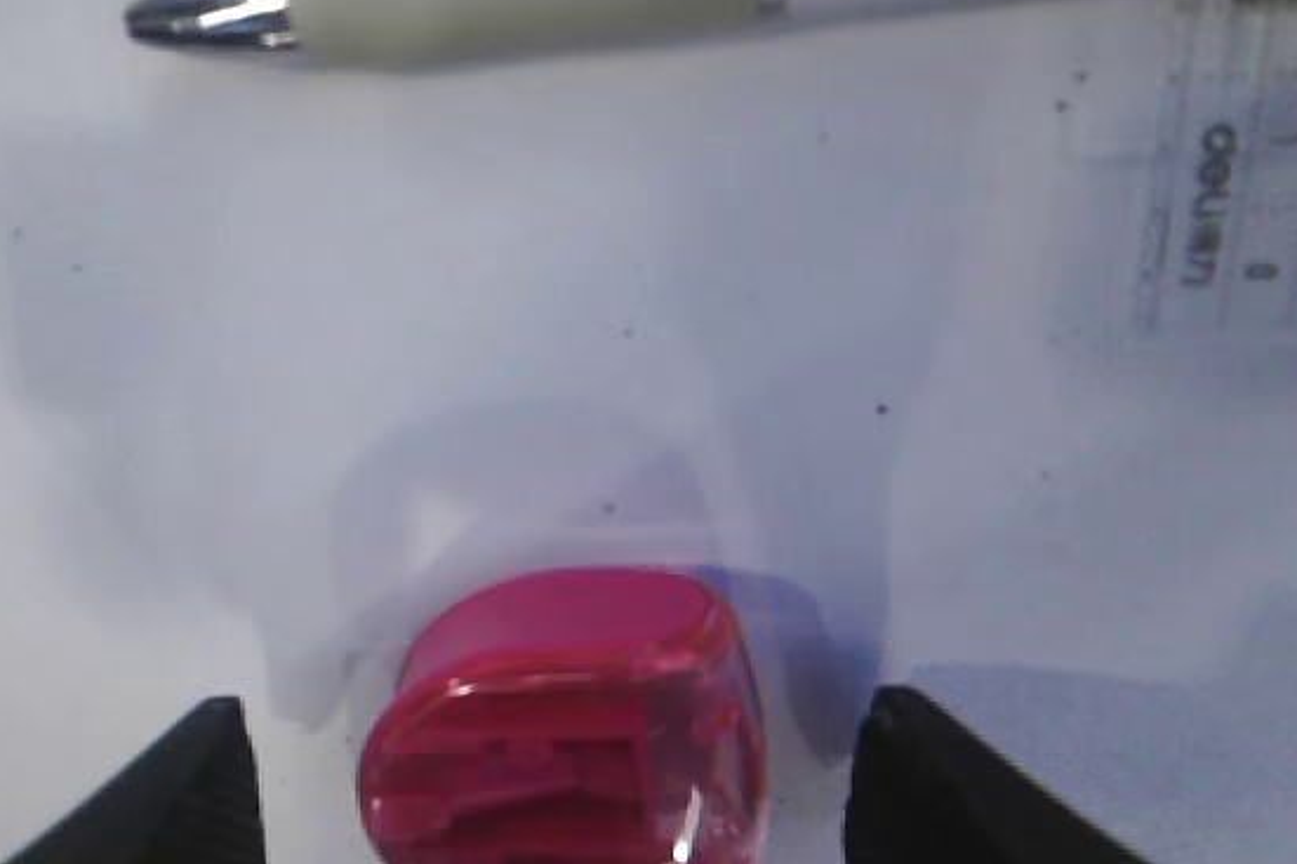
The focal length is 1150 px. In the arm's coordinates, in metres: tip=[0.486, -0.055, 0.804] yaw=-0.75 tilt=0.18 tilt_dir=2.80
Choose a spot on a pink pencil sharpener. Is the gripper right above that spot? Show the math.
Pink pencil sharpener: pixel (566, 756)
Spot straight below the gripper: (546, 724)
Error right in the picture ≈ 0.003 m
Error up in the picture ≈ 0.003 m
Picture right, in the arm's axes = (cos(yaw), sin(yaw)) = (cos(-0.75), sin(-0.75)) = (0.732, -0.682)
Picture up, in the arm's axes = (-sin(yaw), cos(yaw)) = (0.682, 0.732)
Move = error right · picture right + error up · picture up = 0.003 · (0.732, -0.682) + 0.003 · (0.682, 0.732) = (0.004, 0.000) m
Goal = tip + move = (0.486, -0.055) + (0.004, 0.000) = (0.490, -0.055) m
Distance to move = √(0.004² + 0.000²) = 0.004 m
Lined up (within 0.02 m)? 0.004 < 0.02, so yes
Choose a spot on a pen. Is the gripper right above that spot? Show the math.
Pen: pixel (509, 1)
Spot straight below the gripper: (546, 724)
Error right in the picture ≈ -0.005 m
Error up in the picture ≈ 0.069 m
Picture right, in the arm's axes = (cos(yaw), sin(yaw)) = (cos(-0.75), sin(-0.75)) = (0.732, -0.682)
Picture up, in the arm's axes = (-sin(yaw), cos(yaw)) = (0.682, 0.732)
Move = error right · picture right + error up · picture up = -0.005 · (0.732, -0.682) + 0.069 · (0.682, 0.732) = (0.043, 0.054) m
Goal = tip + move = (0.486, -0.055) + (0.043, 0.054) = (0.529, -0.001) m
Distance to move = √(0.043² + 0.054²) = 0.069 m
Lined up (within 0.02 m)? 0.069 ≥ 0.02, so no
